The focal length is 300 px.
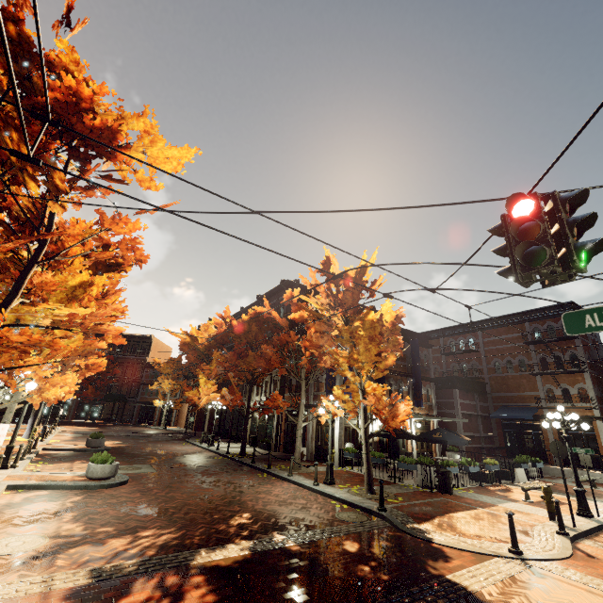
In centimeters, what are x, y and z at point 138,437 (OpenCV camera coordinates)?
(-1537, 1288, 2852)

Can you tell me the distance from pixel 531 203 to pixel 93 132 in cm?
754

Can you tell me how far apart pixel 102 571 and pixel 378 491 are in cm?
1005

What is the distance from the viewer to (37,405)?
33.4ft

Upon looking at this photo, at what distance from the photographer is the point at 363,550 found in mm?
6906

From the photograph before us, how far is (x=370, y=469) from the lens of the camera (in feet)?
39.1

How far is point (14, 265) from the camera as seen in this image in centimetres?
1166

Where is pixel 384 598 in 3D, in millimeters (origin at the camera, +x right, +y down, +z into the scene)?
(1403, 5003, 5074)

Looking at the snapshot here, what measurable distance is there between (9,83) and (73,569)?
980cm

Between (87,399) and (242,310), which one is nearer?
(242,310)

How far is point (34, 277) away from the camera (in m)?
8.05

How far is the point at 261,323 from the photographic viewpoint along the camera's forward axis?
22.5m

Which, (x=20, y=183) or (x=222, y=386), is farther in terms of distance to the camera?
(x=222, y=386)

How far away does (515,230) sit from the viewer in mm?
3229

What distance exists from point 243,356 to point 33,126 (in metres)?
16.7

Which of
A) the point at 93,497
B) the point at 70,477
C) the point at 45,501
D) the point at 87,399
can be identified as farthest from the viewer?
the point at 87,399

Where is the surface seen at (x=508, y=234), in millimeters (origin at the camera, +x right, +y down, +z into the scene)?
(2370, -772, 3455)

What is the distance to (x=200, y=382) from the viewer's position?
26.5 m

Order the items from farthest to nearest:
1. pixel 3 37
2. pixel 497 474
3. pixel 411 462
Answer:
pixel 497 474
pixel 411 462
pixel 3 37

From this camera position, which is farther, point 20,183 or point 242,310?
point 242,310

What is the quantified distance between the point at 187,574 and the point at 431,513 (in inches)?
311

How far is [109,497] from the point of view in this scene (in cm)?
966

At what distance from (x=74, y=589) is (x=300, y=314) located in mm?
10786
